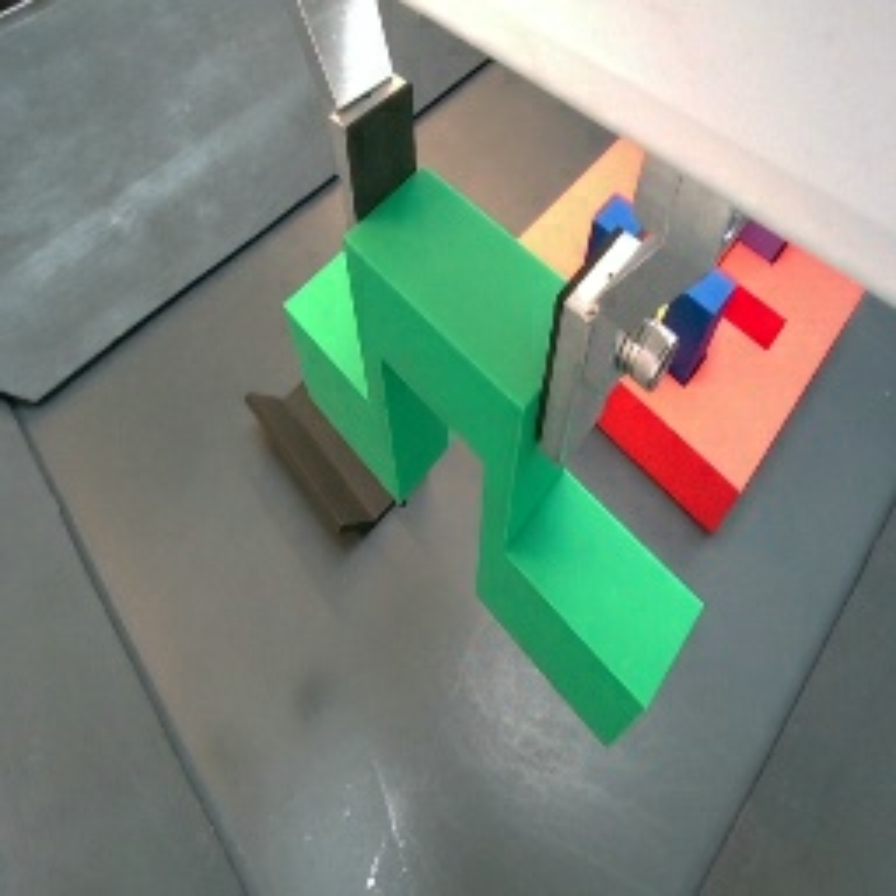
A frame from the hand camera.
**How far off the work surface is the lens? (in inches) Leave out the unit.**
15.0

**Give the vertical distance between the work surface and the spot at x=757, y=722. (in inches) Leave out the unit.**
0.0

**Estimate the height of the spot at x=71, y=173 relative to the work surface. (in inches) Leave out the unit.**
3.1

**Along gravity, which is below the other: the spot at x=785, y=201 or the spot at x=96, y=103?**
spot at x=96, y=103

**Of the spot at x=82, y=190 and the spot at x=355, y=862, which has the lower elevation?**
spot at x=355, y=862

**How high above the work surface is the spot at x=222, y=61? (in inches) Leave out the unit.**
3.5

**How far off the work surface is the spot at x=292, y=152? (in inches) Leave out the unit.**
1.2

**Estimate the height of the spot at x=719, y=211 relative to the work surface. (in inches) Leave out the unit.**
12.8

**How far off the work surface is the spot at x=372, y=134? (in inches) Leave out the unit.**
11.6

